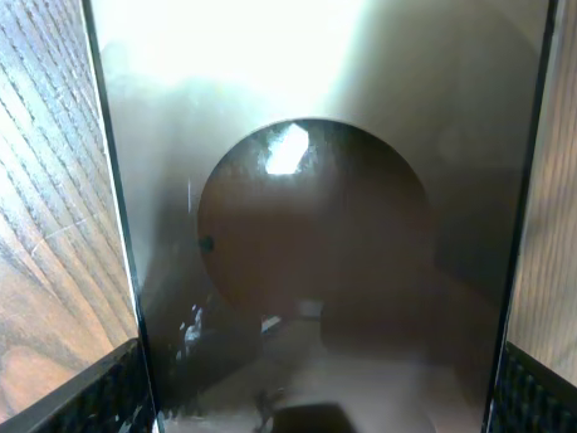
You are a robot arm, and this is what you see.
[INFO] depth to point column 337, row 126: 76 mm.
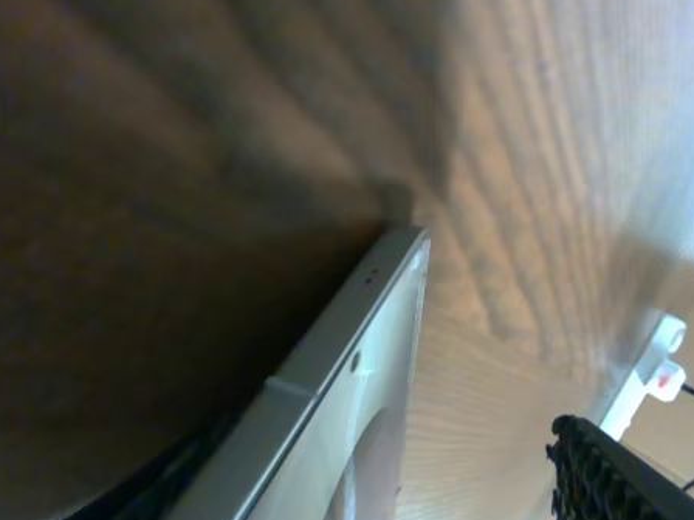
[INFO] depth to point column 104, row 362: 75 mm.
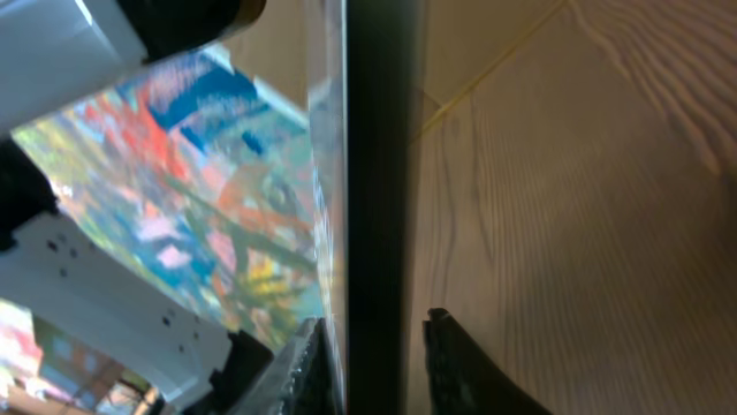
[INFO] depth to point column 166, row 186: 1070 mm.
